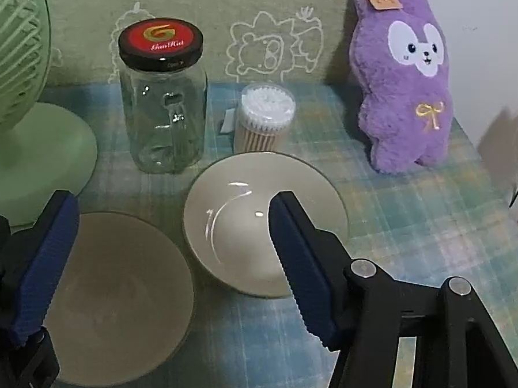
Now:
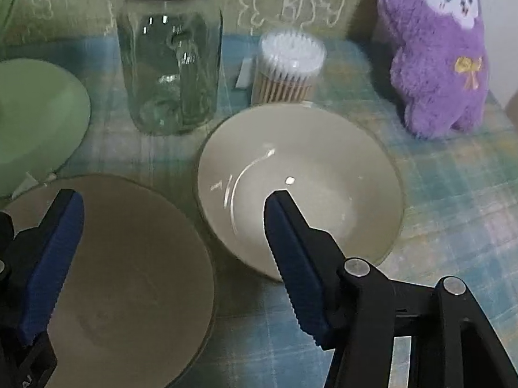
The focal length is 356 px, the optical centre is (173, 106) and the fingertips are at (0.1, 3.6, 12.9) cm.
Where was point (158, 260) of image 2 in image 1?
[152, 274]
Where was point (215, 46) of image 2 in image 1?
[202, 103]
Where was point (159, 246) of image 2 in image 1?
[153, 264]
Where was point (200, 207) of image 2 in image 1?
[184, 235]
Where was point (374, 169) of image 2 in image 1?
[327, 207]
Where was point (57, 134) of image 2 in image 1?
[69, 172]
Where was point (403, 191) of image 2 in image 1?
[352, 226]
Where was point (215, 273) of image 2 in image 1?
[195, 286]
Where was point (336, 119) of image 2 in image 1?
[300, 166]
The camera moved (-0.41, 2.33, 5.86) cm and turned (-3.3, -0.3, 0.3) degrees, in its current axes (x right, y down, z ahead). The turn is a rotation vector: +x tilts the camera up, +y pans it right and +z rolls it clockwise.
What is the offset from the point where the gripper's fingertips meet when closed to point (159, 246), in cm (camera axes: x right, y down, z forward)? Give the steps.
Match in image 1: (153, 264)
Lens distortion: too large to triangulate
Depth by eye ≈ 17.2 cm
Right of the camera ≈ -0.7 cm
Down from the camera ≈ 7.1 cm
From the fingertips = (right, down, depth) - fingertips = (-0.7, 7.1, 17.2) - (0.1, 3.6, 12.9) = (-0.8, 3.5, 4.3) cm
Between the fingers? no
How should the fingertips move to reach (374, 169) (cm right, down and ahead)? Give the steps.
Match in image 1: (327, 207)
Lens distortion: too large to triangulate
Depth by eye ≈ 19.4 cm
Right of the camera ≈ 12.5 cm
Down from the camera ≈ 3.9 cm
From the fingertips = (right, down, depth) - fingertips = (12.5, 3.9, 19.4) - (0.1, 3.6, 12.9) = (12.4, 0.3, 6.5) cm
Between the fingers? no
